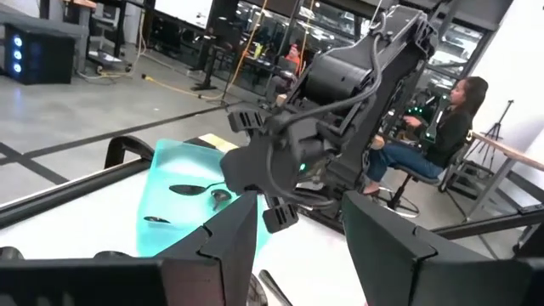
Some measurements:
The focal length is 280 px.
fingertips to the dark spoon at pixel <182, 189> along approach axis:
364 millimeters
the dark spoon at pixel <182, 189> lateral side:
Left
